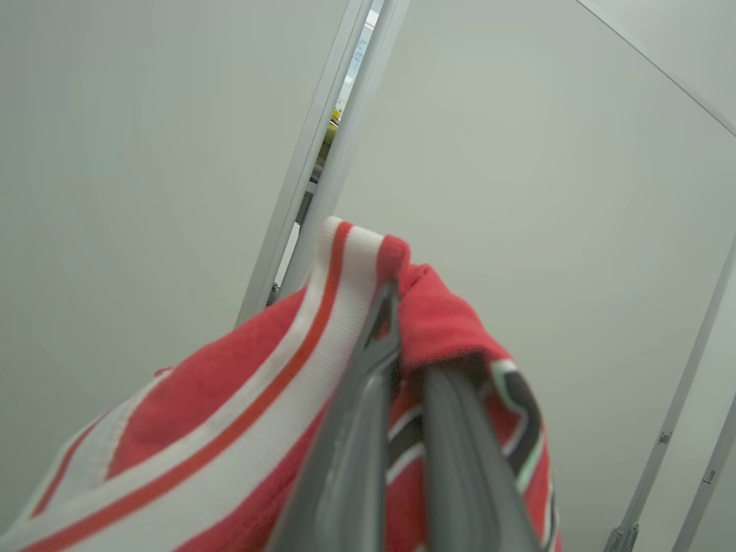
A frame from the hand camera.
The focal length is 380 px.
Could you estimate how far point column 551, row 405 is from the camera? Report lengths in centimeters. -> 78cm
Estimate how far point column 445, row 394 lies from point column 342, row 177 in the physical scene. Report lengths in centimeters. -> 52cm
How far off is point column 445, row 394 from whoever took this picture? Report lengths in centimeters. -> 7cm
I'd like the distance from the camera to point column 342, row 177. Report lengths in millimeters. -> 561mm
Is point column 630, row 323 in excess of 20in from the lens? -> yes
